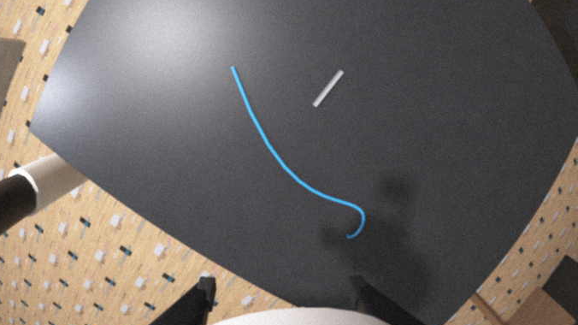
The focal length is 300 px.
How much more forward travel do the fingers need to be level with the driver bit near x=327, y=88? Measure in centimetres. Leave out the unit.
28.1

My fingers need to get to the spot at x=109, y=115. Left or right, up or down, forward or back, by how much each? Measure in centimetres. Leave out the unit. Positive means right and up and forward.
(-23.7, 5.9, 28.2)

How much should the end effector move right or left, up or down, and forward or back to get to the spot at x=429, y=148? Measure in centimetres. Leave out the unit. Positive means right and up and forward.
(25.0, 0.6, 28.7)

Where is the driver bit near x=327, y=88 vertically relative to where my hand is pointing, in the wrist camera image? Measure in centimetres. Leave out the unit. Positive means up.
8.8

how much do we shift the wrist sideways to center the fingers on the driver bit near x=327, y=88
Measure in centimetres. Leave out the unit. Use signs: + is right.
7.7

